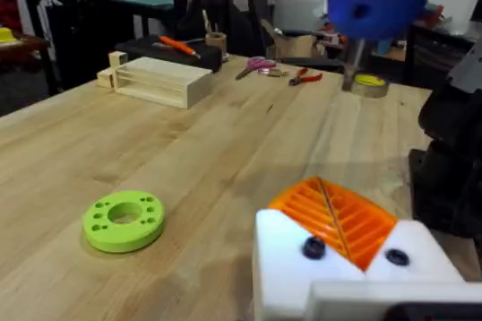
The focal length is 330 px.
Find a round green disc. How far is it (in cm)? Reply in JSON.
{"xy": [123, 219], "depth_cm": 38.9}
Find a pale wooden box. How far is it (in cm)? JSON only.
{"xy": [165, 82], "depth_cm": 67.3}
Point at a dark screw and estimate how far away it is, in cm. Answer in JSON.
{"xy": [314, 246], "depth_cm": 11.2}
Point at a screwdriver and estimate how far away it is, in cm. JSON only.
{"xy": [175, 44], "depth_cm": 81.2}
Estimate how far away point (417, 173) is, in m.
0.488
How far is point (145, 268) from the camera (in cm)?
33.7
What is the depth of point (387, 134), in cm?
62.8
